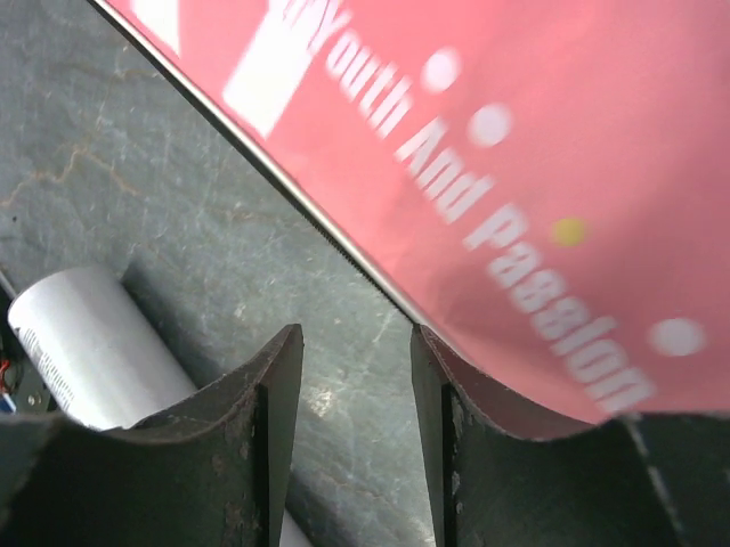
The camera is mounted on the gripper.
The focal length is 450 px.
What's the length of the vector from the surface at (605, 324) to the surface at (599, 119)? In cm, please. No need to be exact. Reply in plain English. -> Going straight from the surface at (605, 324) to the surface at (599, 119) covers 6 centimetres.
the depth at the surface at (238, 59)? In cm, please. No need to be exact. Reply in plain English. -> The surface at (238, 59) is at a depth of 18 centimetres.
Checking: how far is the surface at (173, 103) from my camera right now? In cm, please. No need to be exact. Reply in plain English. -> Along the camera's viewing axis, the surface at (173, 103) is 26 centimetres out.
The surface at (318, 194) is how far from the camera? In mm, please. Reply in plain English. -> Measured from the camera, the surface at (318, 194) is 178 millimetres away.
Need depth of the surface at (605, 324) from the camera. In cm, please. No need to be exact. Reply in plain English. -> Seen from the camera, the surface at (605, 324) lies at a depth of 13 centimetres.
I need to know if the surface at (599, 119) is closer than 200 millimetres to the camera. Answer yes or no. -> Yes
